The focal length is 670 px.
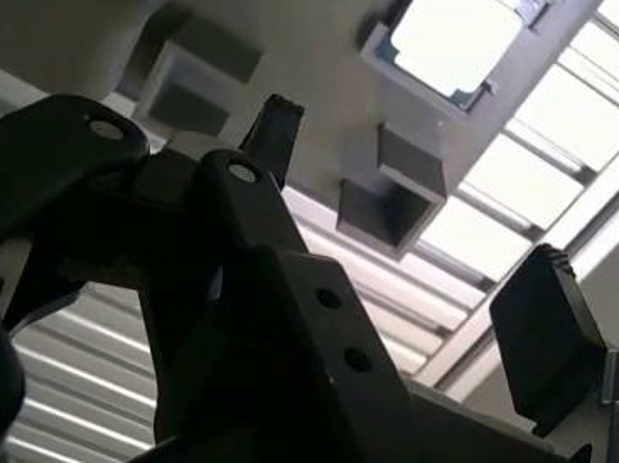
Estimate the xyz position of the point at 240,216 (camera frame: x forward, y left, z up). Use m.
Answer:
(0.098, 0.010, 0.002)

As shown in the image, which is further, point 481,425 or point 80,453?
point 80,453

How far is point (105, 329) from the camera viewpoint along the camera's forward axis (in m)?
0.390

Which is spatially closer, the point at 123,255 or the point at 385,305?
the point at 123,255

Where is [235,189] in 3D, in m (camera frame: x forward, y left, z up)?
(0.104, 0.011, 0.006)

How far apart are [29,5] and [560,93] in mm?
225

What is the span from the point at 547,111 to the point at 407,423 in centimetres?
25.6

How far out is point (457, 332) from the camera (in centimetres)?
36.8

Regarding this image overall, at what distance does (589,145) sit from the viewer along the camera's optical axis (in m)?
0.301

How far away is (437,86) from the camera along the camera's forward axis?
274 mm

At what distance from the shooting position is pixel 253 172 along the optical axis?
113 mm

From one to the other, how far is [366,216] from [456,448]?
22.2 cm

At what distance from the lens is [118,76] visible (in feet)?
0.530

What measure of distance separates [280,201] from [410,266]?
249mm

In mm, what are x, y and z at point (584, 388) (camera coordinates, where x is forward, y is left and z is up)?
(115, -49, -28)

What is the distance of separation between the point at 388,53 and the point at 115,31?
145 mm

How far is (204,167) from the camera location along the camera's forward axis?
0.359 feet

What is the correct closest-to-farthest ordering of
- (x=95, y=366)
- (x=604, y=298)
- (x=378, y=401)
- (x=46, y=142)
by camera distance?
(x=378, y=401)
(x=46, y=142)
(x=95, y=366)
(x=604, y=298)

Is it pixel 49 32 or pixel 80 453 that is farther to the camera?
pixel 80 453

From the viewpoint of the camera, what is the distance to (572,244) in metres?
0.336

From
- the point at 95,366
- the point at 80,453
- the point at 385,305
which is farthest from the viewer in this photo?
the point at 80,453

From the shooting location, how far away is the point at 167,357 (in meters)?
0.099

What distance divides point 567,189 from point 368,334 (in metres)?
0.263
